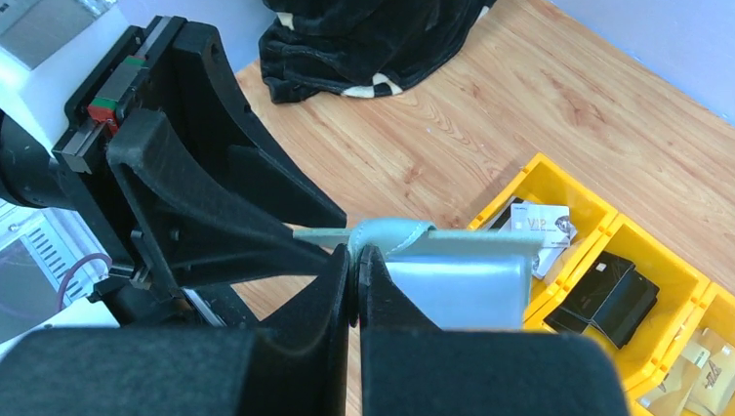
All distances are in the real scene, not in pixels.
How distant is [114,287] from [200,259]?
268mm

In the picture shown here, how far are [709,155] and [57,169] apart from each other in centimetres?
77.1

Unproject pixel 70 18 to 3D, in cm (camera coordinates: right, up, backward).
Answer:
(-7.7, 4.9, -10.9)

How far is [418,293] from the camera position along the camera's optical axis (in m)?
0.160

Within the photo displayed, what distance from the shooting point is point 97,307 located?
38.7cm

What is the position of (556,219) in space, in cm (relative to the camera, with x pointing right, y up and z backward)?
(24.6, -1.4, -53.8)

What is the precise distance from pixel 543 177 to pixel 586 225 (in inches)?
3.24

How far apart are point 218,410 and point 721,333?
2.144 ft

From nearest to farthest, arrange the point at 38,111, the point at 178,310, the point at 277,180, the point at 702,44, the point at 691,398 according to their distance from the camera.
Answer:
1. the point at 38,111
2. the point at 277,180
3. the point at 178,310
4. the point at 691,398
5. the point at 702,44

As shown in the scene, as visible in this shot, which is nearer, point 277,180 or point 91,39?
point 91,39

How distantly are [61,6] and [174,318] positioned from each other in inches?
14.23

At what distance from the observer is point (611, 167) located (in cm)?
60.1

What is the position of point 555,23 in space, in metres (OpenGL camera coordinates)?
(0.322, 0.315, -0.701)

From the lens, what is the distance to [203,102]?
0.175m

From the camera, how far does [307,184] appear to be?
214 millimetres

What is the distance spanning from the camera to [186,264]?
192mm

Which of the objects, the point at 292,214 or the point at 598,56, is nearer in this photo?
the point at 292,214

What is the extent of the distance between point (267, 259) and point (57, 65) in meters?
0.112

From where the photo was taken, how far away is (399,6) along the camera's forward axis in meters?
0.521

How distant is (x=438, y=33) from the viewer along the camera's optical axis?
618mm

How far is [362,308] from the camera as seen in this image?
90mm

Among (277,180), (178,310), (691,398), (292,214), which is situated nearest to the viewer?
(277,180)

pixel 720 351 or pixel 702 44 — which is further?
pixel 702 44
